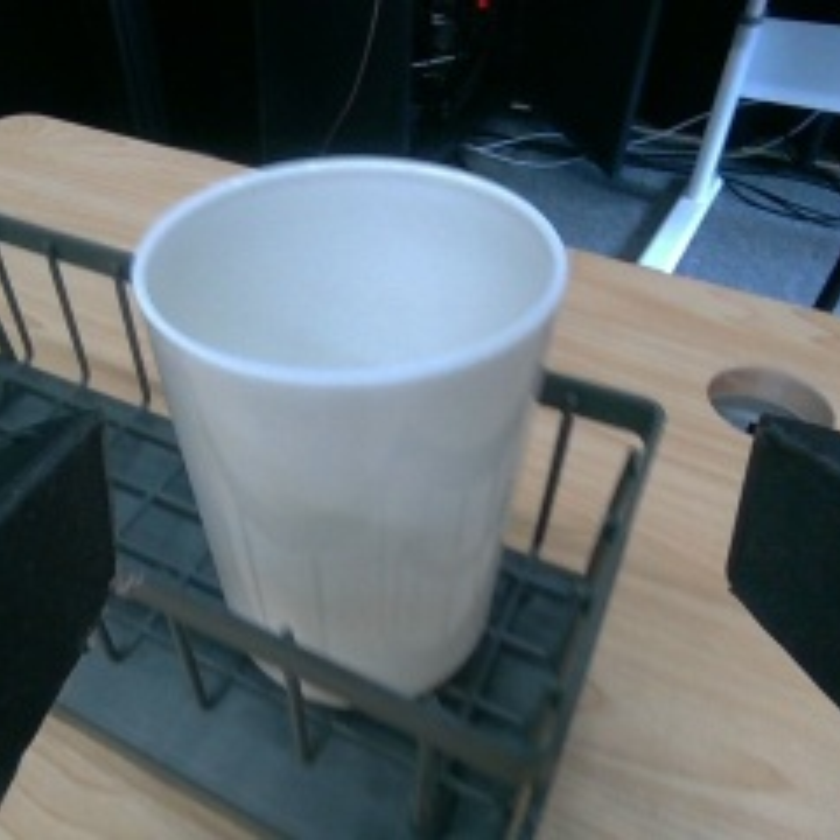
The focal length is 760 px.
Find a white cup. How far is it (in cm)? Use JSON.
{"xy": [358, 404], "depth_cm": 10.5}
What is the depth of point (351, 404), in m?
0.105
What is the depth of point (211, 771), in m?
0.197
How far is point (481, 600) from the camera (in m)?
0.158
